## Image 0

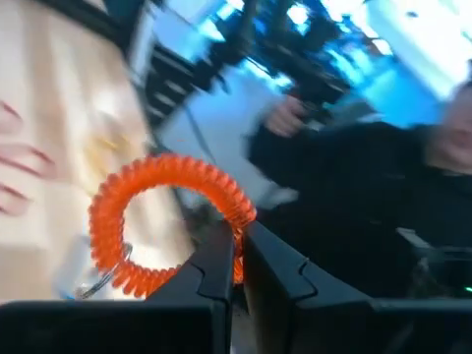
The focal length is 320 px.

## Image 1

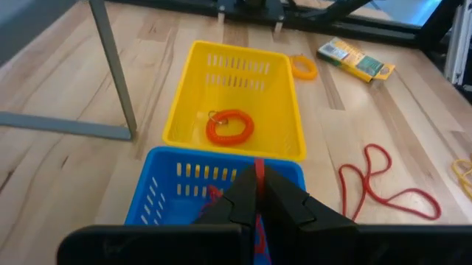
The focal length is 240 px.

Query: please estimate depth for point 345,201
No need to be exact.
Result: About 0.23 meters
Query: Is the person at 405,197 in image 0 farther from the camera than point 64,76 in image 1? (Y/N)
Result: Y
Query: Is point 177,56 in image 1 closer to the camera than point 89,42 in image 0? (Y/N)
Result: Y
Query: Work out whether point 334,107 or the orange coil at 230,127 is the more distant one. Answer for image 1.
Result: Point 334,107
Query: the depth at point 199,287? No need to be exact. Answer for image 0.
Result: About 0.06 meters
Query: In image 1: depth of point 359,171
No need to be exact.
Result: About 0.26 meters
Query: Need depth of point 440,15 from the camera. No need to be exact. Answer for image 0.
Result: About 2.73 meters
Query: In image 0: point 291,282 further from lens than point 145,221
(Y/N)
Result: N
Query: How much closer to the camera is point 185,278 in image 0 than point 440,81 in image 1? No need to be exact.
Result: 0.35 meters
